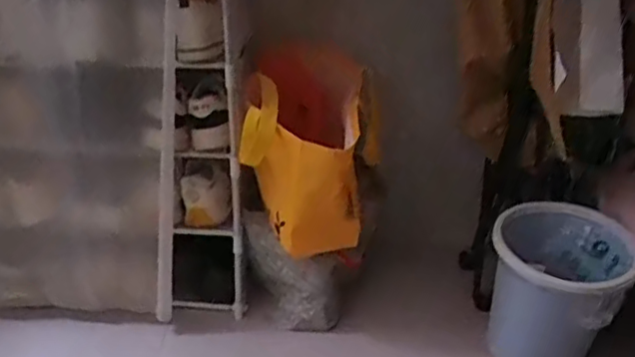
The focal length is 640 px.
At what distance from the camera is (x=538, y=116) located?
3.318 feet

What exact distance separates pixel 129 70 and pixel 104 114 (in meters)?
0.091

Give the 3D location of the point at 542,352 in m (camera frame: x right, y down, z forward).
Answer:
(0.398, 0.308, 1.123)

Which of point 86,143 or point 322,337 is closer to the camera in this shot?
point 86,143

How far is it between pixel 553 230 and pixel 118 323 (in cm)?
84.1

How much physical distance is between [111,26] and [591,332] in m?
0.918

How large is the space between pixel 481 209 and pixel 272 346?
48.2 cm

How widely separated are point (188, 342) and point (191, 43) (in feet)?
1.868

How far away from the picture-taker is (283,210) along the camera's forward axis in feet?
3.613

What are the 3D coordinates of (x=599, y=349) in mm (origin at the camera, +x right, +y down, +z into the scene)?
(489, 297, 1102)

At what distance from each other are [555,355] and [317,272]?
0.445 meters

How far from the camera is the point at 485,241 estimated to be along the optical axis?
1137mm

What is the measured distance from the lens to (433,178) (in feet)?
3.450

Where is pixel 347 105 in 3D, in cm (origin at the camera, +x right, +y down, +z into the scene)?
(5.2, -12.5, 108.5)

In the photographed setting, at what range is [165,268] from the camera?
1.170 metres

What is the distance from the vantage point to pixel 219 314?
1.259 meters

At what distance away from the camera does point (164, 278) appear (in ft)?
3.876

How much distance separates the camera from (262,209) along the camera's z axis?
1146 millimetres

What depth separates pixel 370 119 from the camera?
108.1 centimetres

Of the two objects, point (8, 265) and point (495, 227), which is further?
point (8, 265)
